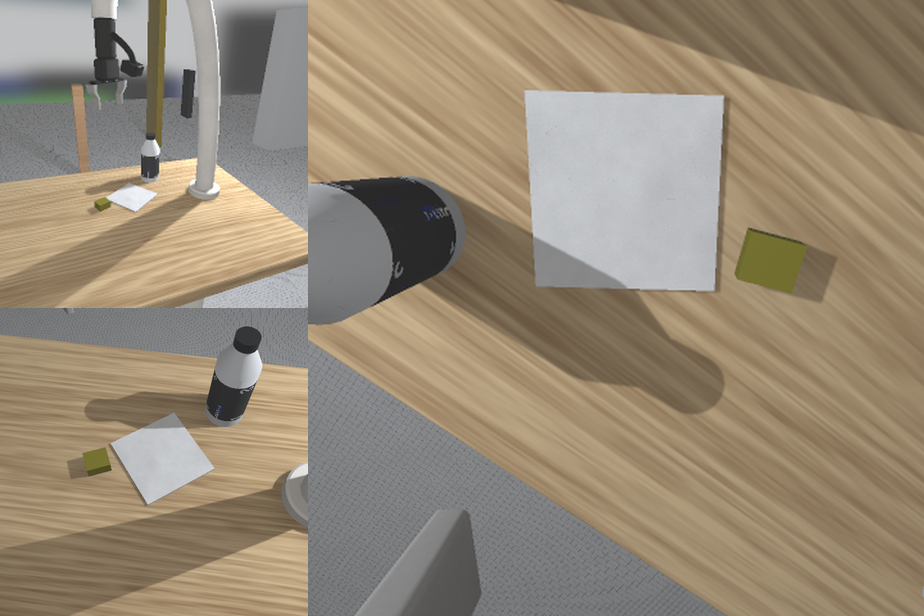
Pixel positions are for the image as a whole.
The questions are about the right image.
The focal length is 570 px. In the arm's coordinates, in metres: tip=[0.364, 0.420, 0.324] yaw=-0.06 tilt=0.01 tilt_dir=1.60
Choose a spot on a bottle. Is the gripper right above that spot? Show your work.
Bottle: at (353, 245)
Where the gripper would land: (686, 267)
Gap right in the image ≈ -0.132 m
Gap up in the image ≈ 0.029 m
Image right, in the arm's axes = (cos(yaw), sin(yaw)) = (cos(-0.06), sin(-0.06)) = (0.998, -0.060)
Image up, in the arm's axes = (-sin(yaw), cos(yaw)) = (0.060, 0.998)
Move = gap right * image right + gap up * image up = -0.132 * (0.998, -0.060) + 0.029 * (0.060, 0.998) = (-0.130, 0.037) m
New position = tip + move = (0.364, 0.420) + (-0.130, 0.037) = (0.234, 0.457) m
Length of the move = sqrt((-0.130)^2 + 0.037^2) = 0.135 m
Lined up (within 0.02 m)? 0.135 >= 0.02, so no
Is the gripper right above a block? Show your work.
Block: at (770, 260)
Where the gripper would land: (686, 267)
Gap right in the image ≈ 0.047 m
Gap up in the image ≈ 0.007 m
Image right, in the arm's axes = (cos(yaw), sin(yaw)) = (cos(-0.06), sin(-0.06)) = (0.998, -0.060)
Image up, in the arm's axes = (-sin(yaw), cos(yaw)) = (0.060, 0.998)
Move = gap right * image right + gap up * image up = 0.047 * (0.998, -0.060) + 0.007 * (0.060, 0.998) = (0.047, 0.004) m
New position = tip + move = (0.364, 0.420) + (0.047, 0.004) = (0.411, 0.424) m
Length of the move = sqrt(0.047^2 + 0.004^2) = 0.047 m
Lined up (within 0.02 m)? 0.047 >= 0.02, so no
